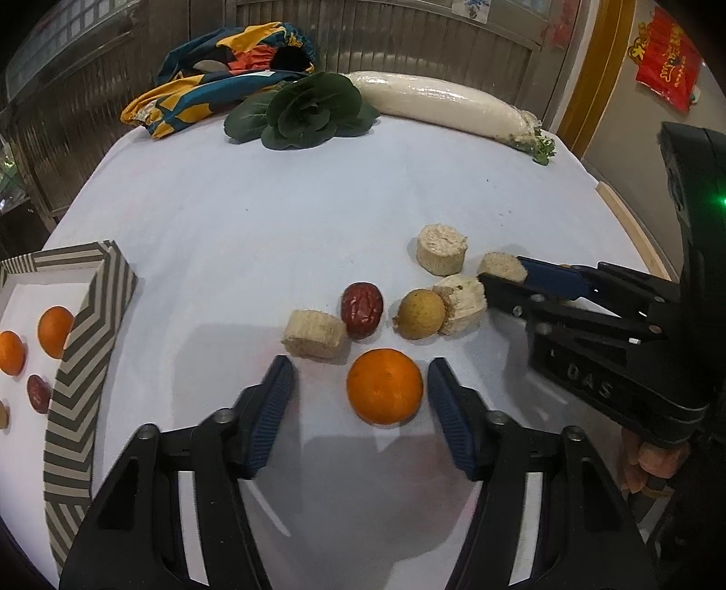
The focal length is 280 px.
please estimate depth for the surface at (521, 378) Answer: 5.2 inches.
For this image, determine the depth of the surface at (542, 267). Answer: 5.8 inches.
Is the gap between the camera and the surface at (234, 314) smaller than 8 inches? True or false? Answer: True.
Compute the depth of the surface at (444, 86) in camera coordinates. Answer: 11.1 inches.
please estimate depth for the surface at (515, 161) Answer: 11.8 inches.
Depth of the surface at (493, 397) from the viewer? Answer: 4.9 inches.
